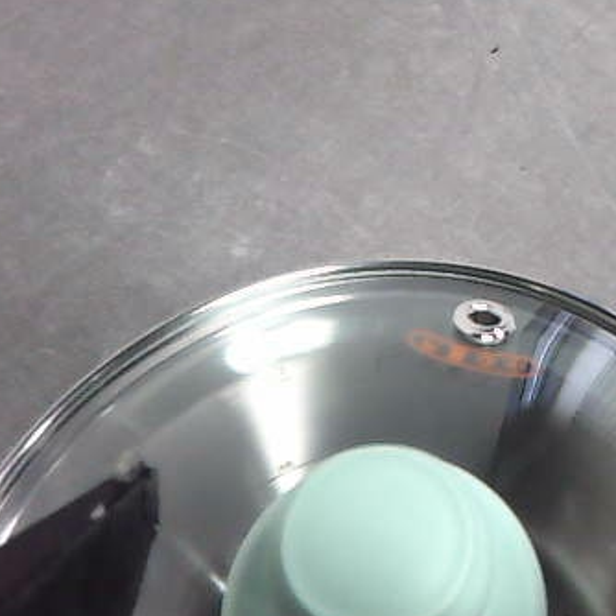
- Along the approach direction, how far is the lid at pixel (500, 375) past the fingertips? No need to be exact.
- 5 cm
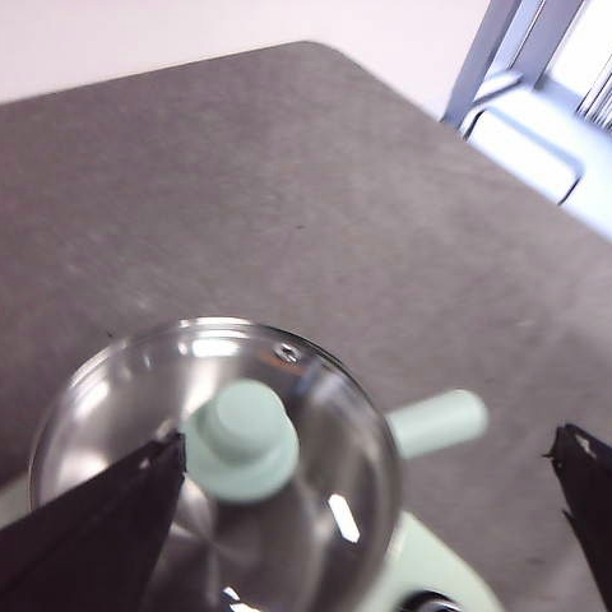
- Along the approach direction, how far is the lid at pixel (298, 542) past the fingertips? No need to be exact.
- 9 cm
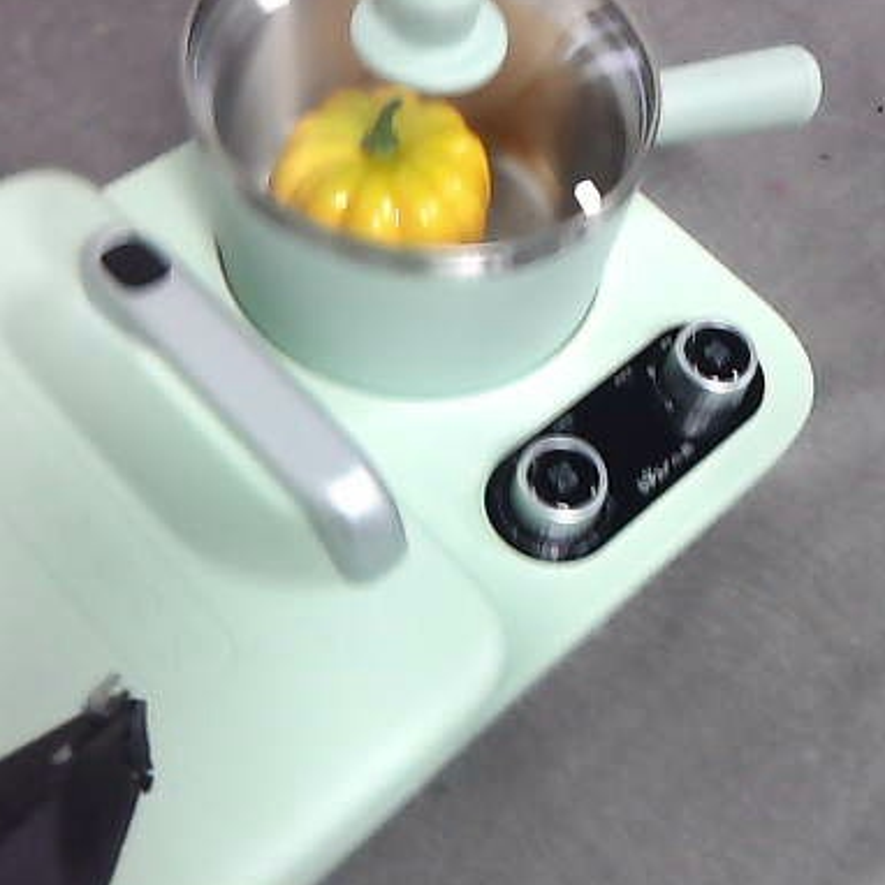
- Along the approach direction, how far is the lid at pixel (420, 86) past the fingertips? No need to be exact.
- 24 cm
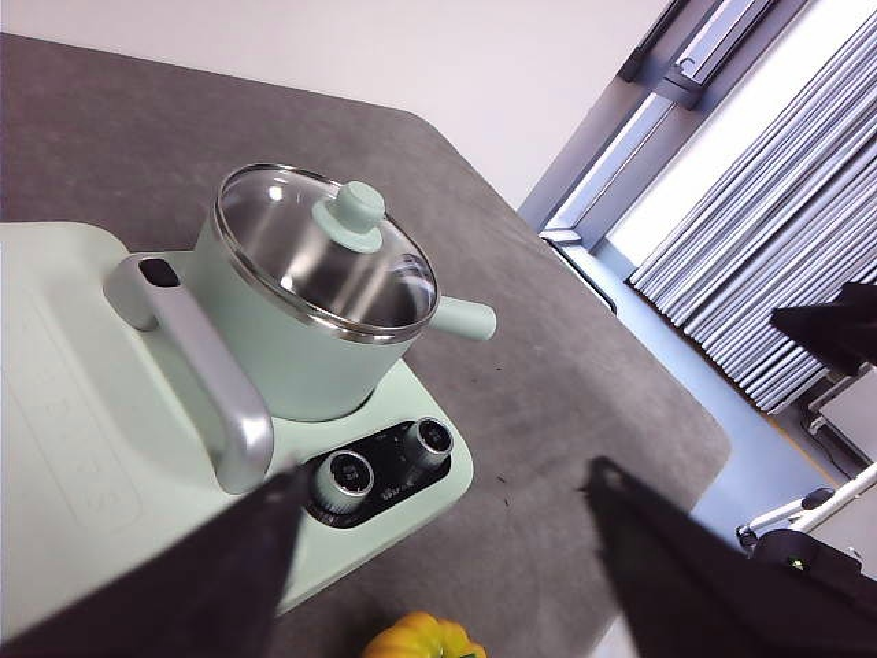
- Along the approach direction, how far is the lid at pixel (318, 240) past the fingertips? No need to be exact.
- 28 cm
